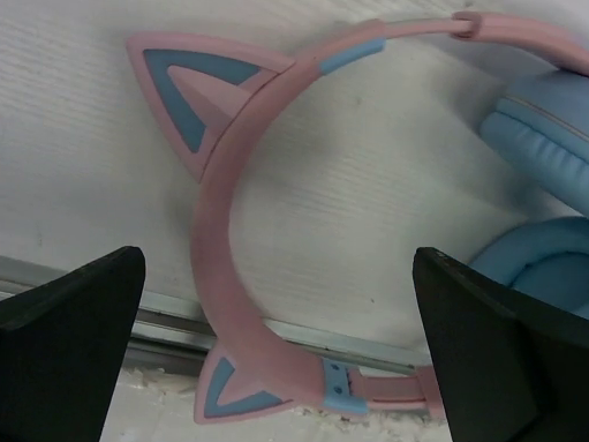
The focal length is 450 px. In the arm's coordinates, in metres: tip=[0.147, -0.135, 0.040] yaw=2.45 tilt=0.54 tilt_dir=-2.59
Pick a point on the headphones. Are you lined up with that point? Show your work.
Headphones: pixel (576, 125)
Where the gripper would land: (259, 204)
Error right in the image ≈ 0.098 m
Error up in the image ≈ 0.042 m
Image right, in the arm's axes = (cos(yaw), sin(yaw)) = (cos(2.45), sin(2.45)) = (-0.770, 0.638)
Image up, in the arm's axes = (-sin(yaw), cos(yaw)) = (-0.638, -0.770)
Move = error right × image right + error up × image up = 0.098 × (-0.770, 0.638) + 0.042 × (-0.638, -0.770) = (-0.102, 0.030) m
New position = tip + move = (0.147, -0.135) + (-0.102, 0.030) = (0.045, -0.105) m
Length of the move = √((-0.102)² + 0.030²) = 0.106 m
Lined up (within 0.02 m)? 0.106 ≥ 0.02, so no
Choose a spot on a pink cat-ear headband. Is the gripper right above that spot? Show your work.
Pink cat-ear headband: pixel (216, 91)
Where the gripper would land: (259, 204)
Error right in the image ≈ -0.016 m
Error up in the image ≈ 0.052 m
Image right, in the arm's axes = (cos(yaw), sin(yaw)) = (cos(2.45), sin(2.45)) = (-0.770, 0.638)
Image up, in the arm's axes = (-sin(yaw), cos(yaw)) = (-0.638, -0.770)
Move = error right × image right + error up × image up = -0.016 × (-0.770, 0.638) + 0.052 × (-0.638, -0.770) = (-0.021, -0.050) m
New position = tip + move = (0.147, -0.135) + (-0.021, -0.050) = (0.126, -0.185) m
Length of the move = √((-0.021)² + (-0.050)²) = 0.054 m
Lined up (within 0.02 m)? 0.054 ≥ 0.02, so no
